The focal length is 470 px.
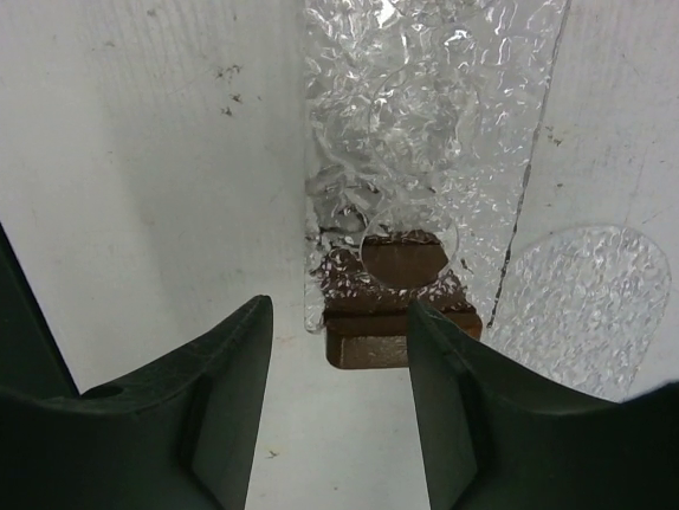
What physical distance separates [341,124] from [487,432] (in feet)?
0.545

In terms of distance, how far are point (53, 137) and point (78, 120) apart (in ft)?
0.048

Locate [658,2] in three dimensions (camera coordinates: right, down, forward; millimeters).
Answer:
(134, -106, 191)

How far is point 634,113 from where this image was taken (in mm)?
214

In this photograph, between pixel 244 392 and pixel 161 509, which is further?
pixel 244 392

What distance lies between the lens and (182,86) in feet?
0.639

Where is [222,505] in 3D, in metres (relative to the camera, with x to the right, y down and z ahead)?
(-0.023, 0.049, 0.092)

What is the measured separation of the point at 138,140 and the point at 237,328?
131 mm

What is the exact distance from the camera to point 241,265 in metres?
0.241

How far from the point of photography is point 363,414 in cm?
30.7

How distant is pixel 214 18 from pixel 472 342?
159 mm

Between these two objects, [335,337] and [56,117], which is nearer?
[335,337]

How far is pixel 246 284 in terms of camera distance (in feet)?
0.813

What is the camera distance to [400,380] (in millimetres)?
293

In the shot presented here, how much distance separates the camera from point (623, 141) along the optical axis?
0.221m

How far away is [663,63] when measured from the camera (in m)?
0.204

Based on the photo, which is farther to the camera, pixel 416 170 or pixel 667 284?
pixel 667 284
